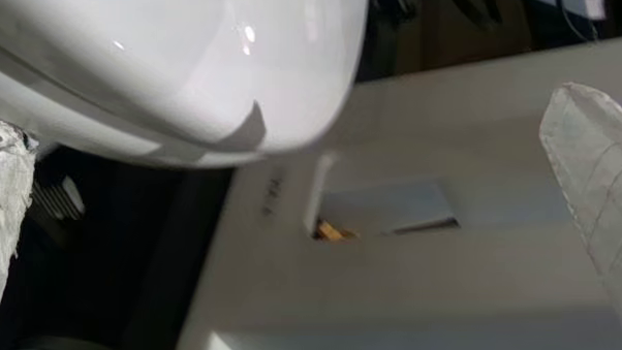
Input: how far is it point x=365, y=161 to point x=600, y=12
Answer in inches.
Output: 13.7 in
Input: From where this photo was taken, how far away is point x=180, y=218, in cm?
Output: 37.1 cm
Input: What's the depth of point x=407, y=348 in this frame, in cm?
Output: 30.0 cm
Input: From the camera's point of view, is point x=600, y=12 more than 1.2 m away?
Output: no
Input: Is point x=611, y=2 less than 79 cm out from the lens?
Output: yes
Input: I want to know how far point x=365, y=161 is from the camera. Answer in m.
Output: 0.375 m
